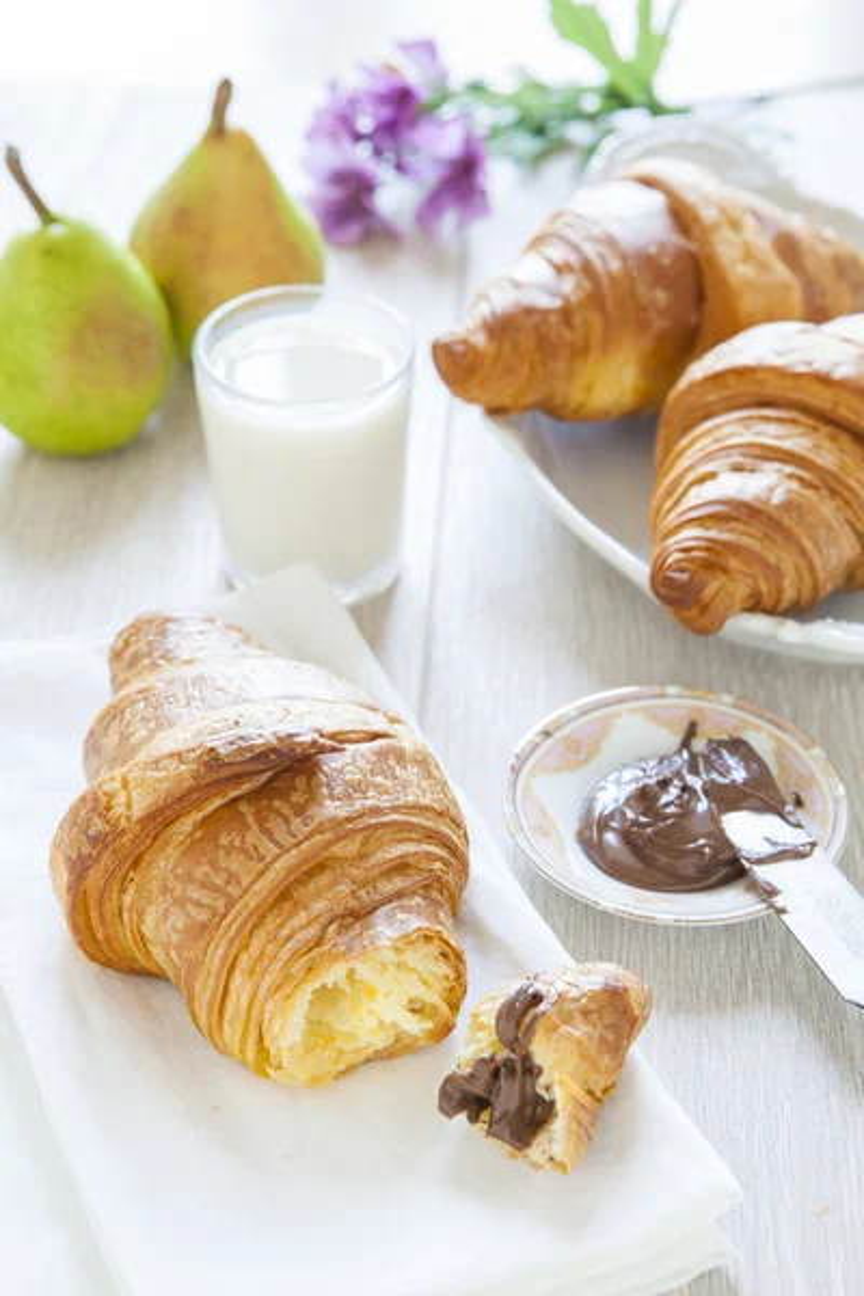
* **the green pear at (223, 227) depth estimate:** 85 centimeters
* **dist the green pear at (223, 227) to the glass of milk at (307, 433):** 15 centimeters
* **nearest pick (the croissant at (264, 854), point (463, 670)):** the croissant at (264, 854)
